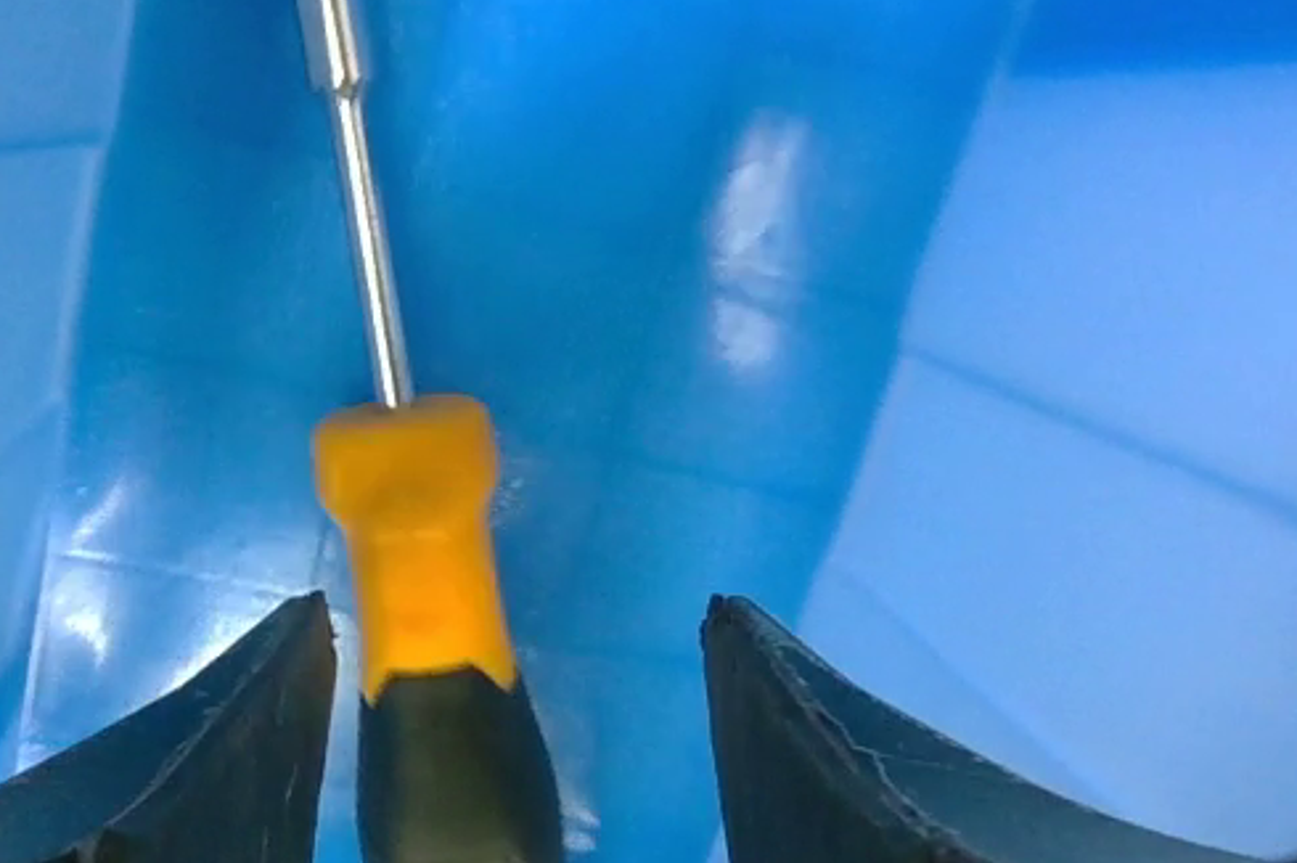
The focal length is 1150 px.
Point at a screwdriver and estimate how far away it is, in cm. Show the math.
Pixel: (456, 763)
Edges: (317, 465), (493, 443)
Span in pixels = sqrt((493 - 317)**2 + (465 - 443)**2) = 177 px
True span ~ 2.6 cm
Distance from the camera = focal length * true span / span in pixels = 1150 * 2.6 / 177 = 16.9 cm
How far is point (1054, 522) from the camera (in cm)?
15.0
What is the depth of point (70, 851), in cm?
6.9
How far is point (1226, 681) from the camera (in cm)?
12.2
